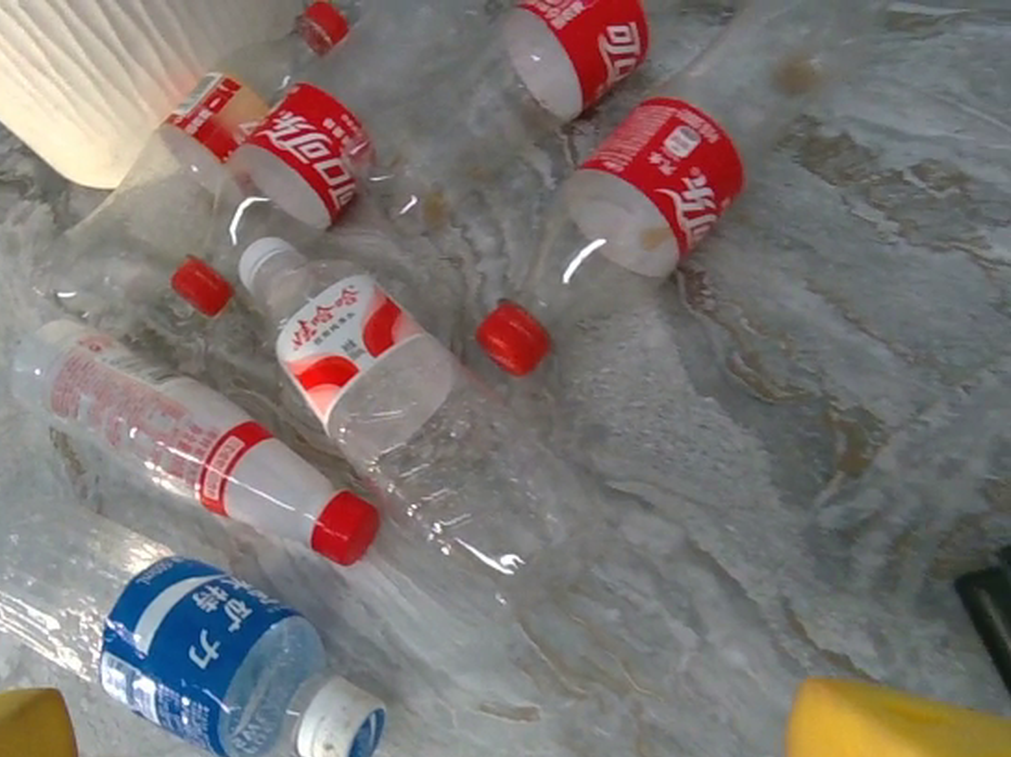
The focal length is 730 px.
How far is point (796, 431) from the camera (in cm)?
29.6
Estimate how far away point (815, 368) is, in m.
0.304
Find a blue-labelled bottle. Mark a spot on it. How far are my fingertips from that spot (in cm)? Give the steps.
Where the fingertips would meet: pixel (431, 720), depth ≈ 9.3 cm
Blue-labelled bottle: pixel (217, 663), depth ≈ 26.5 cm
Forward = object depth - fingertip depth = 26.5 - 9.3 = 17.2 cm
Right of the fingertips ≈ -7.6 cm
Down from the fingertips ≈ 4.4 cm
Straight-line distance = √(forward² + right² + down²) = √(17.2² + (-7.6)² + 4.4²) = 19.3 cm
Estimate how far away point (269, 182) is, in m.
0.377
